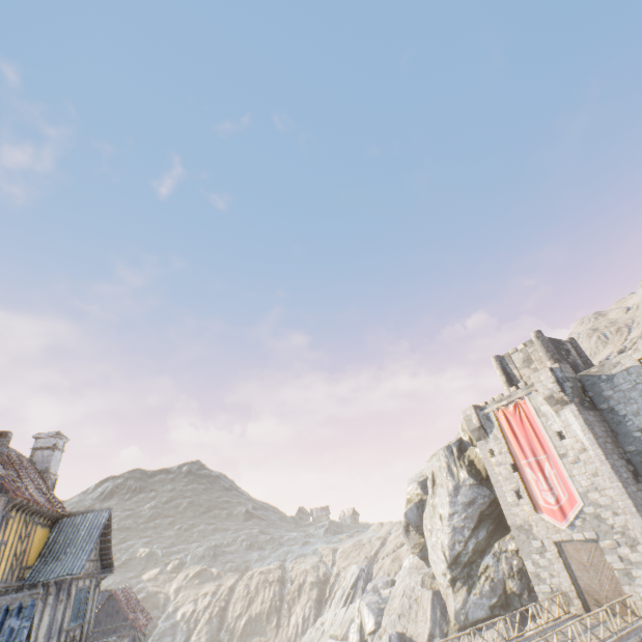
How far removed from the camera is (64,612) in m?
15.1

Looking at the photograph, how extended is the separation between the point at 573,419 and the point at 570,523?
22.8 ft

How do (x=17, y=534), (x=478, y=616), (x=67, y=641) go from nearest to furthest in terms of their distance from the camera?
(x=17, y=534), (x=67, y=641), (x=478, y=616)

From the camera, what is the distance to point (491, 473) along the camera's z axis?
27845 millimetres

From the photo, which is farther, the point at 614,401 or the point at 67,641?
the point at 614,401

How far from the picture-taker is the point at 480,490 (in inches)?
1171

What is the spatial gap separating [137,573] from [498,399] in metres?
82.0

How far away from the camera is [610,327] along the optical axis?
241 ft

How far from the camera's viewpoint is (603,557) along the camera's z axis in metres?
20.7

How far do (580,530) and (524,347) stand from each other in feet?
51.2

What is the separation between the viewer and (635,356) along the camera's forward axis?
902 inches

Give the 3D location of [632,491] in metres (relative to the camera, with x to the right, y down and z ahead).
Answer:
(19.49, 10.68, 20.39)

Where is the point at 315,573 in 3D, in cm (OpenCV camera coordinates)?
(-88, 4649, 6048)

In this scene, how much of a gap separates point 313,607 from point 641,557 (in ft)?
159

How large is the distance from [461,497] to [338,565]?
147ft

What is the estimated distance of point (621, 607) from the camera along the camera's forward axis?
19.6m

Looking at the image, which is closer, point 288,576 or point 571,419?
point 571,419

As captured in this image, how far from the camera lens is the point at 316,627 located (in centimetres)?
4537

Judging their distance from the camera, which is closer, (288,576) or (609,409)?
(609,409)

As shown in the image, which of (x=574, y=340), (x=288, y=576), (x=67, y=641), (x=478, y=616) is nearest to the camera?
(x=67, y=641)

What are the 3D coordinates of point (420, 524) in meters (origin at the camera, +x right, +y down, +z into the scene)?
(11.48, 23.41, 37.65)

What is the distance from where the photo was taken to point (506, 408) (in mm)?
27267

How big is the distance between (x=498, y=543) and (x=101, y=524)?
1160 inches
